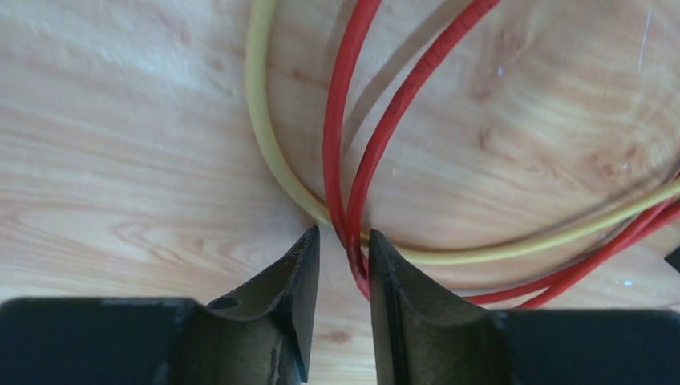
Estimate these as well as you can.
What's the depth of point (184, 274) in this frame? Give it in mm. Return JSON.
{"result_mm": 153}
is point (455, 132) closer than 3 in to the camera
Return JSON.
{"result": false}
